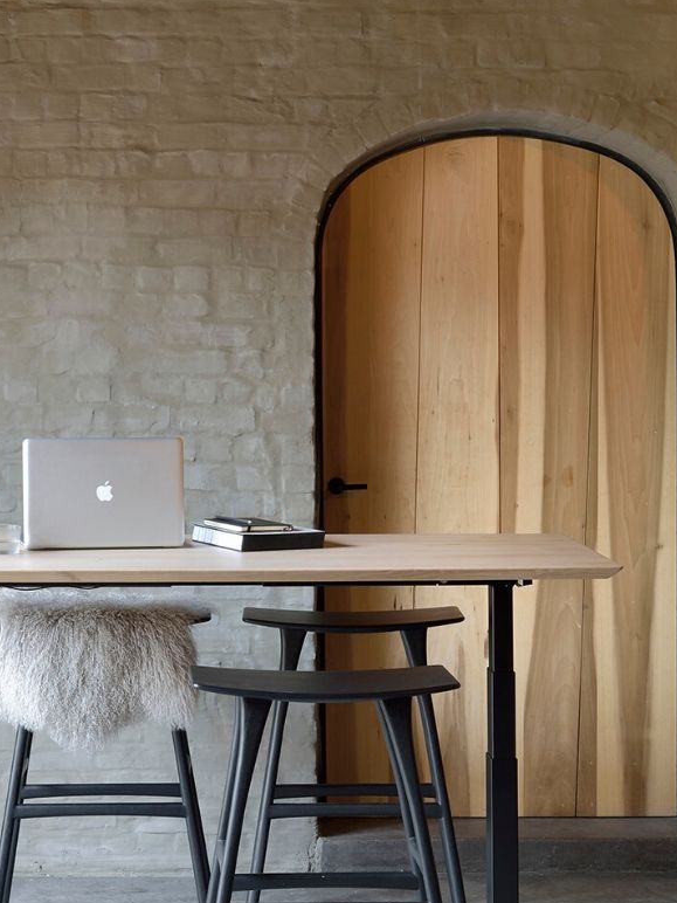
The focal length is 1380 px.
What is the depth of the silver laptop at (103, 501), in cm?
295.3
